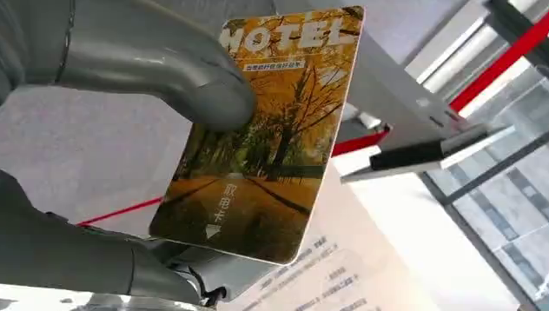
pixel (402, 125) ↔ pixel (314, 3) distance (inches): 19.7
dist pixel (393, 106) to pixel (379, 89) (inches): 2.7
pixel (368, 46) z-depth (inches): 51.0
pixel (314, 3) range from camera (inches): 49.4
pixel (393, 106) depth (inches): 44.5
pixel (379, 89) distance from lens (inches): 45.5
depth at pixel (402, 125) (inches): 44.2
